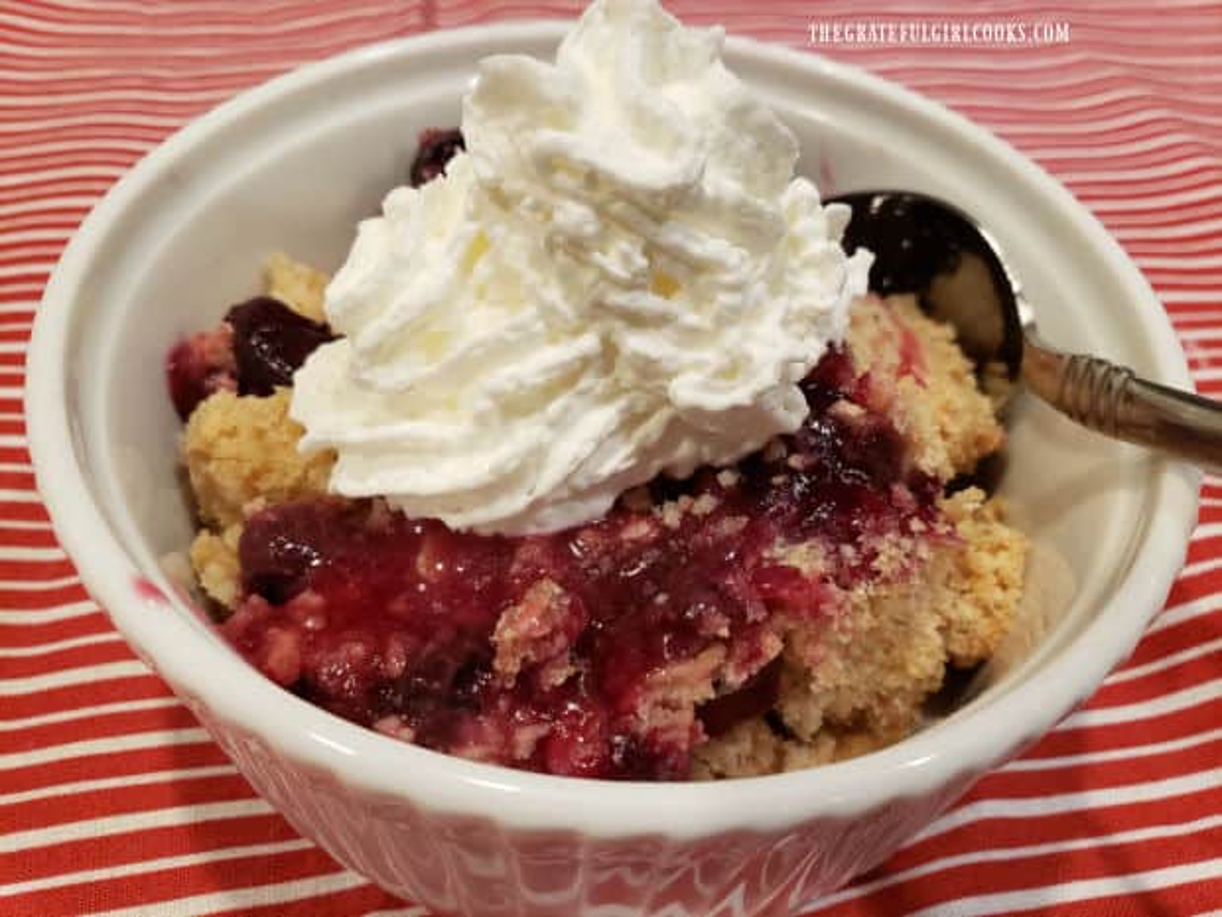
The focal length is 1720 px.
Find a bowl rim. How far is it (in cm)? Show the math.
Position in the image: (523, 785)
Endpoints: (34, 462), (1146, 620)
Apparent size = √((1146 − 34)² + (620 − 462)²) = 1123 px
True size ≈ 11.3 cm
Distance from the camera = focal length × true size ÷ apparent size = 1720 × 11.3 ÷ 1123 = 17.3 cm
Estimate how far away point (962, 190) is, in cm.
24.5
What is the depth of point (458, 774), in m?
0.166
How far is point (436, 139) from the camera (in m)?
0.247
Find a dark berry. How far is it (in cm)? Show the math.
Position in the image: (271, 344)
Endpoints: (239, 393), (294, 312)
Apparent size = √((294 − 239)² + (393 − 312)²) = 98 px
True size ≈ 1.3 cm
Distance from the camera = focal length × true size ÷ apparent size = 1720 × 1.3 ÷ 98 = 22.8 cm
